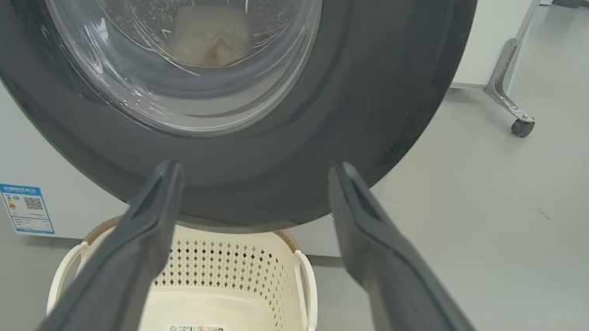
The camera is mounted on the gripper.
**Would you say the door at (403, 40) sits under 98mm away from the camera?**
No.

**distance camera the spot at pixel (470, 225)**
836mm.

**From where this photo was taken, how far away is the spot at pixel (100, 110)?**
420mm.

